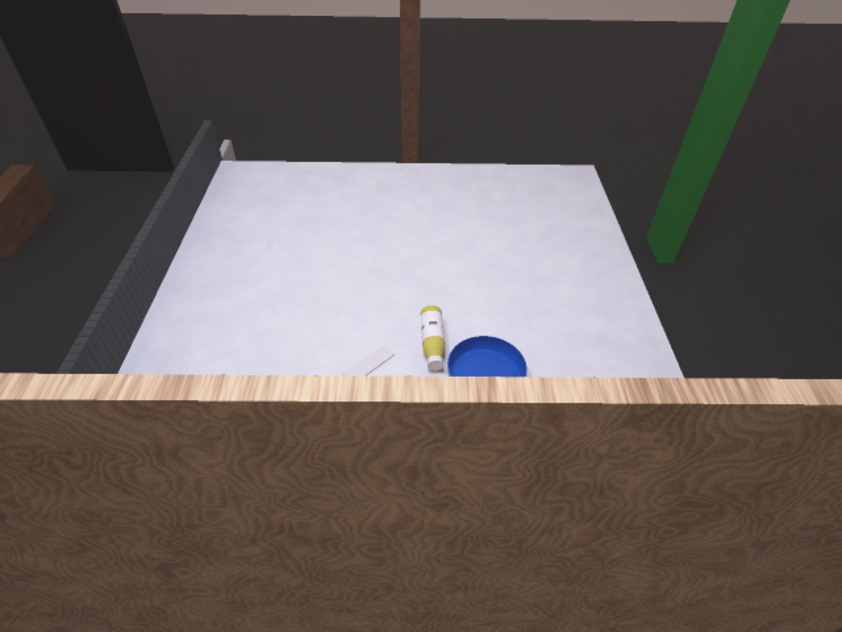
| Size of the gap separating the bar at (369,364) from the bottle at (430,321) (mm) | 57 mm |
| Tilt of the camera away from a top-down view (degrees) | 44 deg |
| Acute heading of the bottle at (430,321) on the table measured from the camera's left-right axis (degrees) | 87 deg |
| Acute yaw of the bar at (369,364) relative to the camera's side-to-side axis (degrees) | 44 deg |
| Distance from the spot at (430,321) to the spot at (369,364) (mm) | 147 mm |
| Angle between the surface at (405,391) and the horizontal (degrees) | 0 deg |
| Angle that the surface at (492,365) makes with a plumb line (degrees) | 90 deg |
